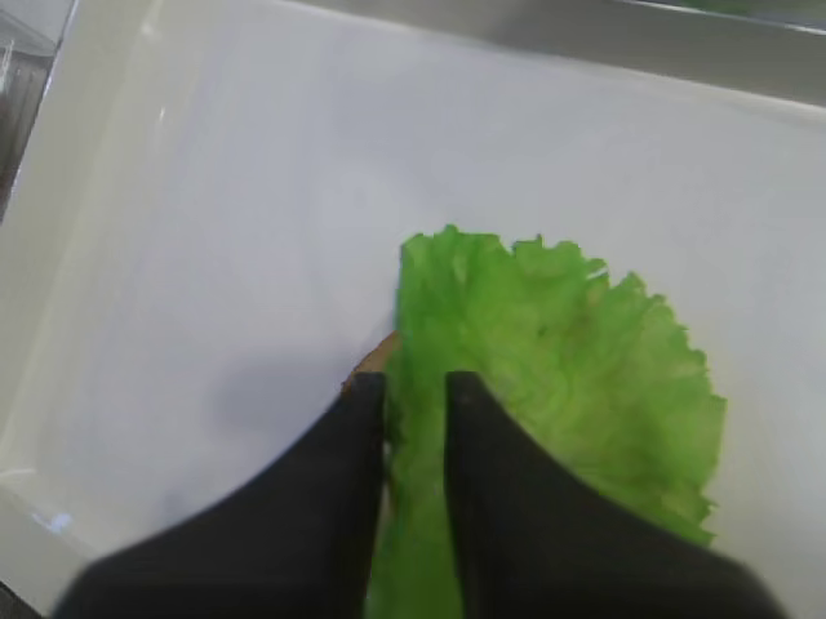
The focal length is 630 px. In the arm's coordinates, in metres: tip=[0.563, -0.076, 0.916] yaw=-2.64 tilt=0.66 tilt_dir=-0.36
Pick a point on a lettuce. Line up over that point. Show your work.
Lettuce: at (568, 374)
Spot straight below the gripper: (528, 397)
Offset right in the picture ≈ 0.018 m
Offset up in the picture ≈ 0.007 m
Picture right, in the arm's axes = (cos(yaw), sin(yaw)) = (cos(-2.64), sin(-2.64)) = (-0.877, -0.481)
Picture up, in the arm's axes = (-sin(yaw), cos(yaw)) = (0.481, -0.877)
Move = offset right × picture right + offset up × picture up = 0.018 × (-0.877, -0.481) + 0.007 × (0.481, -0.877) = (-0.012, -0.015) m
New position = tip + move = (0.563, -0.076) + (-0.012, -0.015) = (0.551, -0.091) m
Length of the move = √((-0.012)² + (-0.015)²) = 0.019 m
Already lined up (within 0.02 m)? 0.019 < 0.02, so yes
